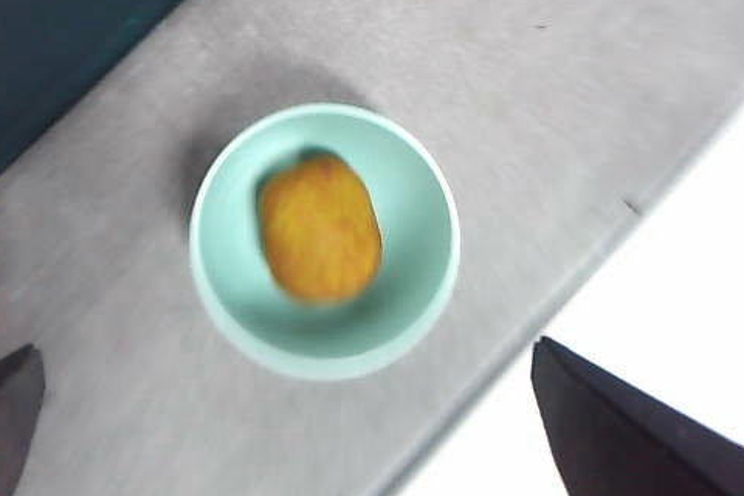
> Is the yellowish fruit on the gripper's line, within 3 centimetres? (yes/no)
No.
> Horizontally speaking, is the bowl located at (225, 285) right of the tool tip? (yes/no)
No.
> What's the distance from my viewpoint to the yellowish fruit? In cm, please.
Around 32.4 centimetres.
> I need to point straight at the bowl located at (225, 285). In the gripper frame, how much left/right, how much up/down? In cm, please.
3.1 centimetres to the left; 8.5 centimetres down.
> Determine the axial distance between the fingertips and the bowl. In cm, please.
Around 18.6 centimetres.
